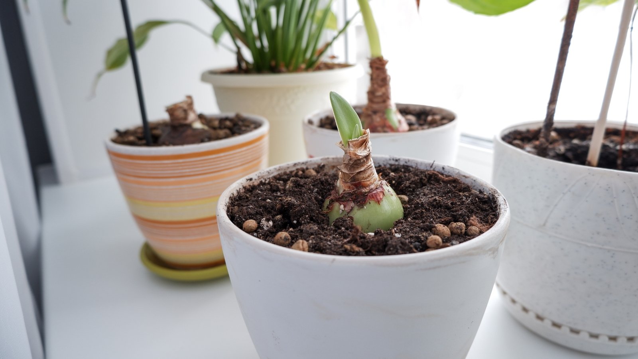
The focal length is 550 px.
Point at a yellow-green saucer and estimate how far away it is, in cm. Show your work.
Location: (178, 273)
Opposite edges: (140, 259), (225, 276)
Apparent span = √((225 - 140)² + (276 - 259)²) = 87 px
True span ≈ 8.3 cm
Depth = focal length · true span / apparent span = 550 · 8.3 / 87 = 52.5 cm
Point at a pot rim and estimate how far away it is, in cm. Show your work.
Location: (367, 260)
Opposite edges: (217, 214), (508, 221)
Apparent span = √((508 - 217)² + (221 - 214)²) = 291 px
True span ≈ 16.5 cm
Depth = focal length · true span / apparent span = 550 · 16.5 / 291 = 31.2 cm
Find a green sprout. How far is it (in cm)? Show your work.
Location: (359, 177)
Opposite edges: (335, 92), (373, 231)
Apparent span = √((373 - 335)² + (231 - 92)²) = 144 px
True span ≈ 9.6 cm
Depth = focal length · true span / apparent span = 550 · 9.6 / 144 = 36.7 cm
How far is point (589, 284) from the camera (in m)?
0.391
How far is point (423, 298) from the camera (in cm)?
29.9
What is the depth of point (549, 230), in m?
0.400
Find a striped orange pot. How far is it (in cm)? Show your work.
Location: (185, 190)
Opposite edges: (140, 229), (266, 121)
Apparent span = √((266 - 140)² + (229 - 121)²) = 166 px
True span ≈ 14.9 cm
Depth = focal length · true span / apparent span = 550 · 14.9 / 166 = 49.4 cm
